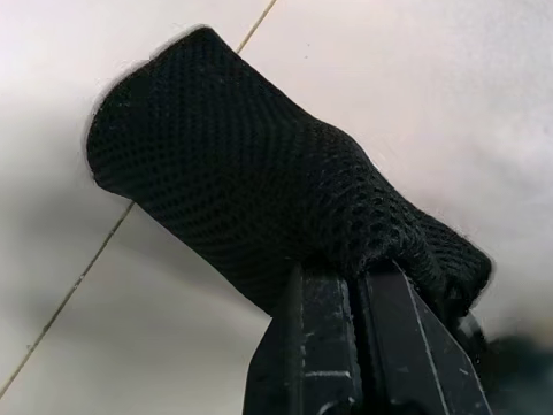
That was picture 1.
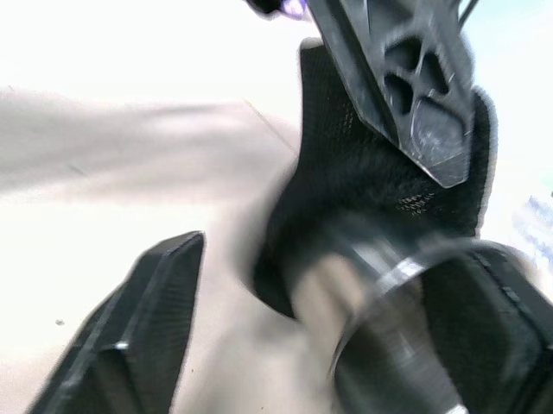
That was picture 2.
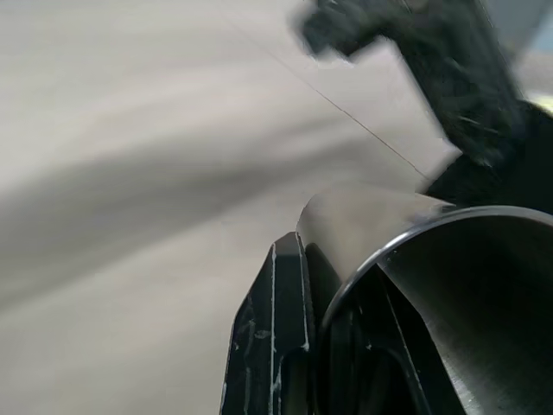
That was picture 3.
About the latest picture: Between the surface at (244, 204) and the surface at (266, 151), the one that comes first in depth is the surface at (244, 204).
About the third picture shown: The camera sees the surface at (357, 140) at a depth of 303 millimetres.
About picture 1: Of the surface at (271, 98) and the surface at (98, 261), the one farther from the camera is the surface at (98, 261).
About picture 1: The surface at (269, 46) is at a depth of 254 millimetres.
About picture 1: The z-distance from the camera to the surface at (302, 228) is 91 millimetres.
